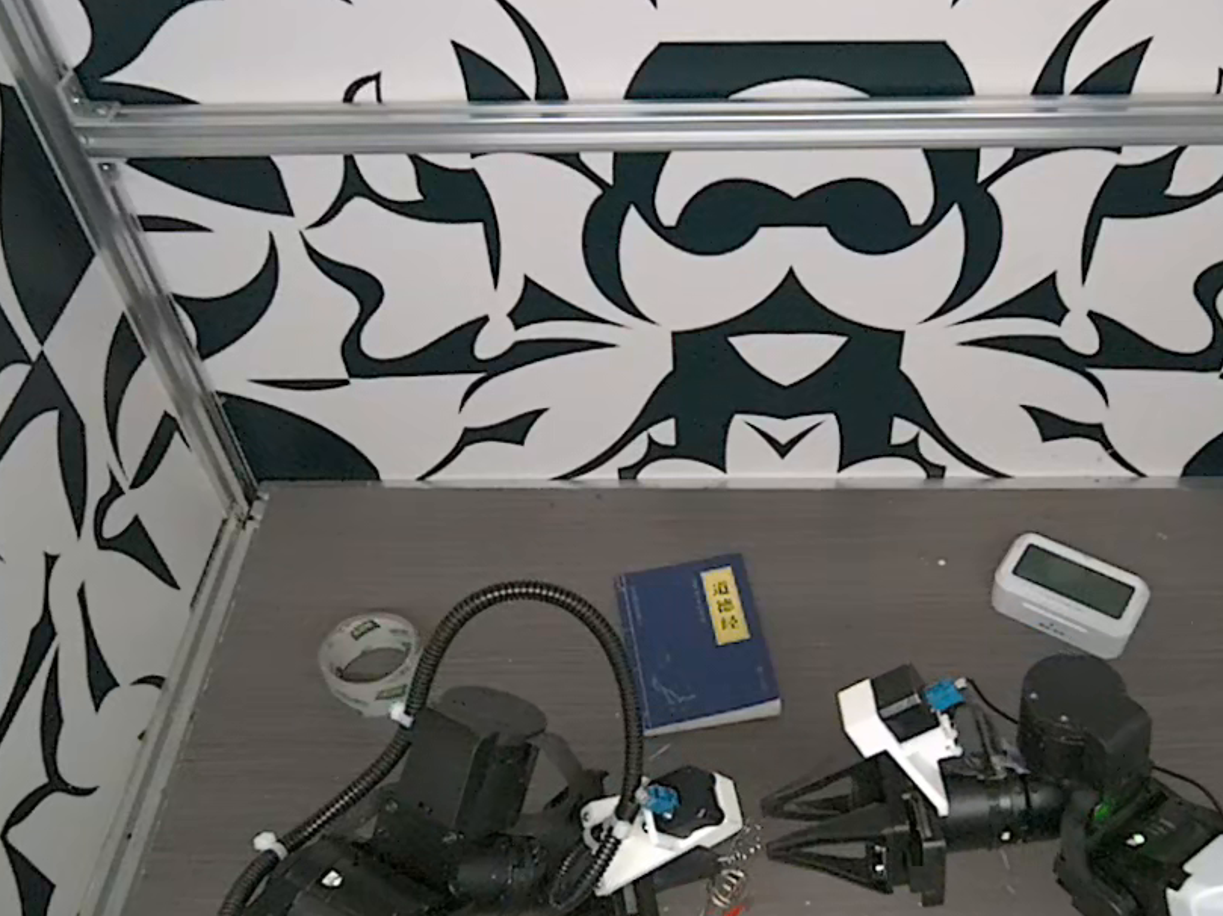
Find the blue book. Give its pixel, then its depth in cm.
(694, 625), 110.7 cm
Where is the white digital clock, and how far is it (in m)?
(1099, 605), 1.075 m
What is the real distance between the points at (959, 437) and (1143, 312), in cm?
22.3
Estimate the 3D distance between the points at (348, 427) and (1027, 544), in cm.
71.0
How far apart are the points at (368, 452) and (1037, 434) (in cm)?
72.2
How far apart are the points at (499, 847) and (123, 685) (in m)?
0.63
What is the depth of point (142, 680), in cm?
108.9
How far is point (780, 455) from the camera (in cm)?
124.5
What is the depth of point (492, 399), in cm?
118.1
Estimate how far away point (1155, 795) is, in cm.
67.7
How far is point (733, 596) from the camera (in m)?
1.12
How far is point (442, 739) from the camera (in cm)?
56.7
